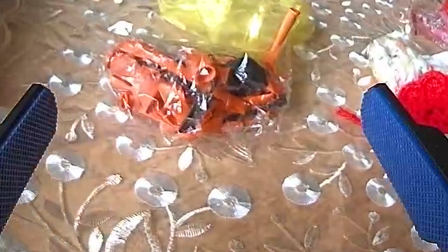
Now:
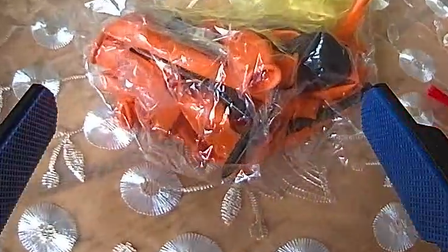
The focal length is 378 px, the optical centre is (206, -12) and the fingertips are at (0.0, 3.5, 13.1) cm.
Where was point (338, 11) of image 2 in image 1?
[262, 48]
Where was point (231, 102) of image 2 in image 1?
[186, 85]
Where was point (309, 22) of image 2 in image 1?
[241, 53]
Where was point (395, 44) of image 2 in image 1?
[316, 81]
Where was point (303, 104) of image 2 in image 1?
[233, 99]
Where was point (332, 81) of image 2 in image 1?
[253, 87]
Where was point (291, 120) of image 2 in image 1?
[225, 111]
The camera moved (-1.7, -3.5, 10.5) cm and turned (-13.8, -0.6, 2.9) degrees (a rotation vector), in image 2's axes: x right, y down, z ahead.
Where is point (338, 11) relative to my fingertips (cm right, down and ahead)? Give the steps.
Match in image 1: (262, 48)
Lens distortion: small
Corrected for the turn = (262, 48) rotated by (13.8, 0.6, -2.9) degrees = (266, -47)
Parallax in x = 266 - 338 = -72 px
Pixels from centre = 266 - 206 = 60 px
Depth = (focal length × move right - pixels from centre × move ahead) / parallax = (378 × (-1.7) - 60 × 10.5) / (-72) = (-642.6 - 630) / (-72) = -1272.6 / (-72) = 17.7 cm
Right of the camera ≈ 6.4 cm
Down from the camera ≈ 1.2 cm
From the fingertips = (right, down, depth) - fingertips = (6.4, 1.2, 17.7) - (0.0, 3.5, 13.1) = (6.4, -2.3, 4.6) cm
Between the fingers? no
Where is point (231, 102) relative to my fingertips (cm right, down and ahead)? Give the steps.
Match in image 1: (186, 85)
Lens distortion: small
Corrected for the turn = (186, 85) rotated by (13.8, 0.6, -2.9) degrees = (193, -7)
Parallax in y = -7 - 102 = -109 px
Pixels from centre = -7 - (-12) = 5 px
Depth = (focal length × move down - pixels from centre × move ahead) / parallax = (378 × (-3.5) - 5 × 10.5) / (-109) = (-1323 - 52.5) / (-109) = -1375.5 / (-109) = 12.6 cm
Right of the camera ≈ 0.9 cm
Down from the camera ≈ 4.0 cm
From the fingertips = (right, down, depth) - fingertips = (0.9, 4.0, 12.6) - (0.0, 3.5, 13.1) = (0.9, 0.5, -0.5) cm
Between the fingers? yes
